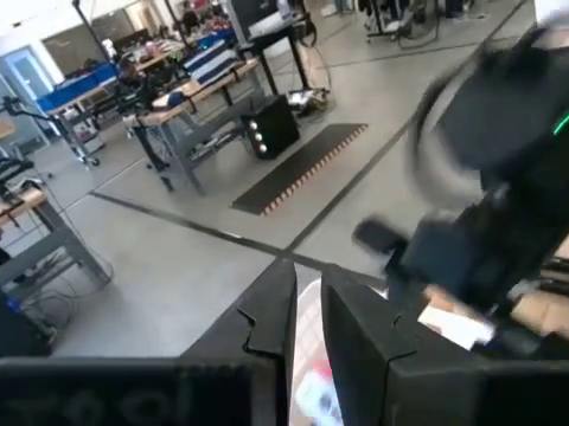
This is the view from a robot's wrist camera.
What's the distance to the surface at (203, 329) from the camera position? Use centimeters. It's roughly 218.0 cm from the lens.
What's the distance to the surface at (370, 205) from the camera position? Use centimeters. It's roughly 261.5 cm from the lens.
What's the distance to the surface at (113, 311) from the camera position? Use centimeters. It's roughly 263.6 cm from the lens.
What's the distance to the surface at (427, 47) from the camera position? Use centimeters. It's roughly 491.5 cm from the lens.
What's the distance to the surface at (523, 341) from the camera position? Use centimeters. It's roughly 23.7 cm from the lens.
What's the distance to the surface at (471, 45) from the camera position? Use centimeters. It's roughly 445.0 cm from the lens.
